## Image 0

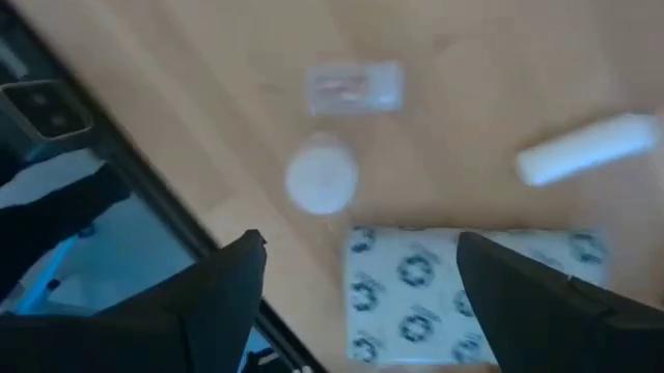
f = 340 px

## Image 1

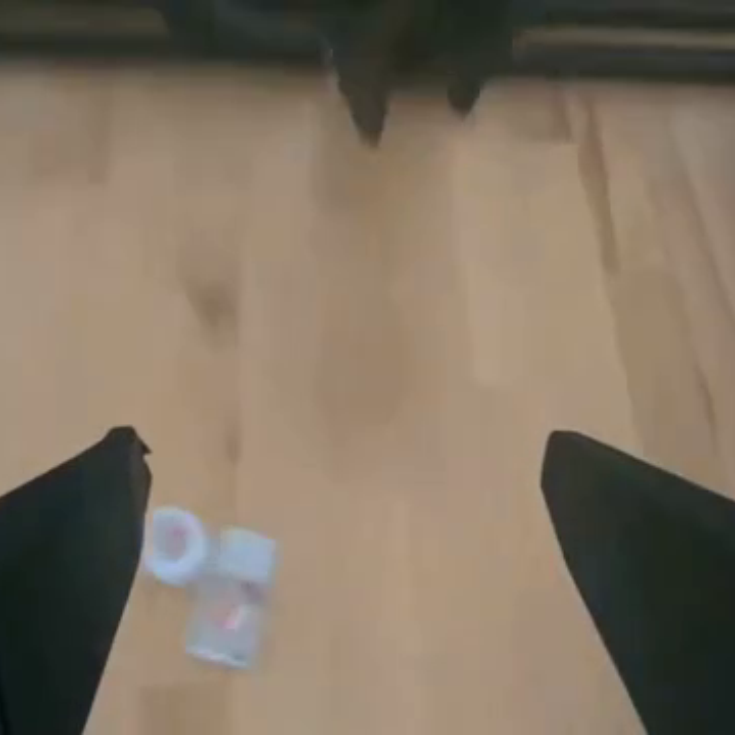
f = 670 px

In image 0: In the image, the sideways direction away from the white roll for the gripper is left.
